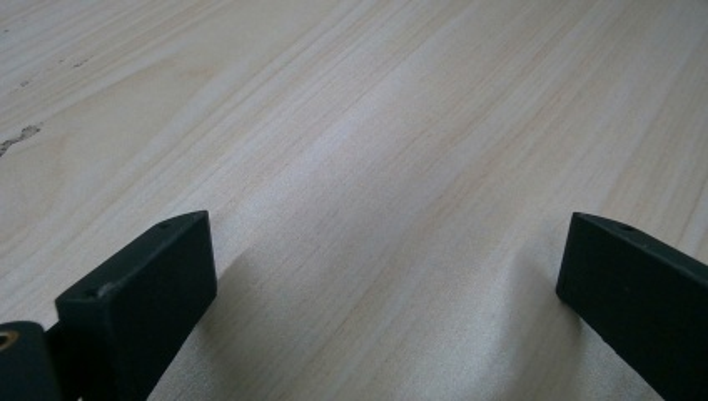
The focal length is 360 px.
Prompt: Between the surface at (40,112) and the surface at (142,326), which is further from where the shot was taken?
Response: the surface at (40,112)

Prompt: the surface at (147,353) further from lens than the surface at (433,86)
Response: no

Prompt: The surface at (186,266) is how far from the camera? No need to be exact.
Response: 3 in

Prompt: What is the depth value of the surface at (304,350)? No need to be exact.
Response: 4 in

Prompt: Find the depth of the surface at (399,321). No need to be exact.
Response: 4 in

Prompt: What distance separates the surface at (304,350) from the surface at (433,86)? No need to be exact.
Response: 4 in

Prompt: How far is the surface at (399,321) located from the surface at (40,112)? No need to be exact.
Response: 6 in

